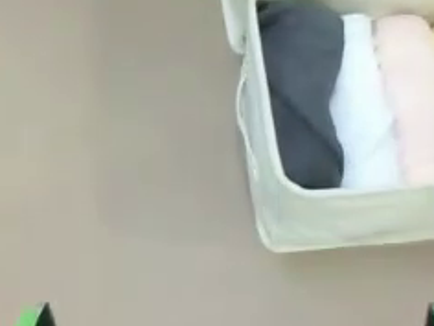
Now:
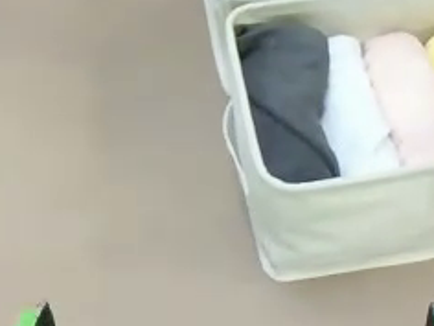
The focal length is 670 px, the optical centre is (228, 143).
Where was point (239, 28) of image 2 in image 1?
[261, 3]
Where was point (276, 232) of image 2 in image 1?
[281, 218]
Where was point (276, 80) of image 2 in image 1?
[294, 65]
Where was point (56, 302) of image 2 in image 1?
[62, 257]
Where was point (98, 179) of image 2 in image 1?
[103, 130]
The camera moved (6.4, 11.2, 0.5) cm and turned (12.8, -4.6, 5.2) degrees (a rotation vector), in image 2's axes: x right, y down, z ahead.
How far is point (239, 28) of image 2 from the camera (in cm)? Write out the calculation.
Same point in image 1: (261, 3)
Lens distortion: small
With the camera's turn undone = (261, 3) rotated by (-12.8, 4.6, -5.2) degrees = (308, 149)
Shift in y = 149 - 28 = 121 px
Pixels from centre = 149 - 143 = 6 px
Depth = (focal length * move down - pixels from centre * move ahead) / shift = (670 * 11.2 - 6 * 0.5) / 121 = (7504 - 3) / 121 = 7501 / 121 = 62.0 cm
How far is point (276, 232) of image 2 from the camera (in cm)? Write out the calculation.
Same point in image 1: (281, 218)
Lens distortion: small
With the camera's turn undone = (281, 218) rotated by (-12.8, 4.6, -5.2) degrees = (354, 370)
Shift in y = 370 - 232 = 138 px
Pixels from centre = 370 - 143 = 227 px
Depth = (focal length * move down - pixels from centre * move ahead) / shift = (670 * 11.2 - 227 * 0.5) / 138 = (7504 - 113.5) / 138 = 7390.5 / 138 = 53.6 cm
